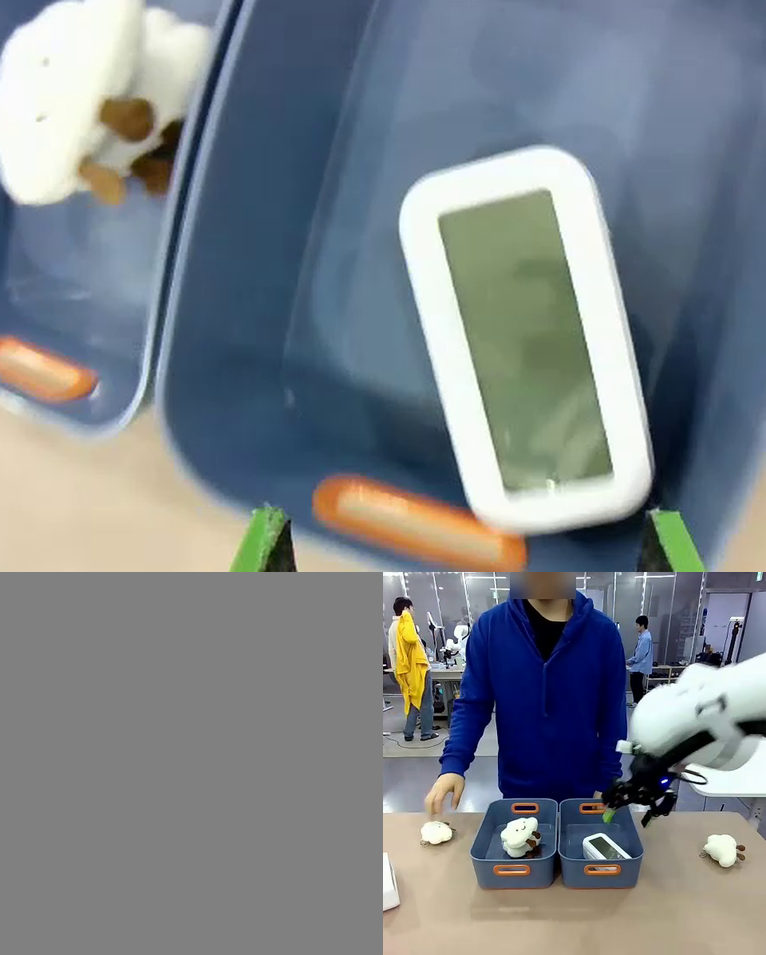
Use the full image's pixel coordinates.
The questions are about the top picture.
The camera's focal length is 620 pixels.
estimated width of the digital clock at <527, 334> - 7.0 centimeters
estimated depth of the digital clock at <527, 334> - 21.4 centimeters
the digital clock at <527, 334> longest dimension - 13.7 centimeters
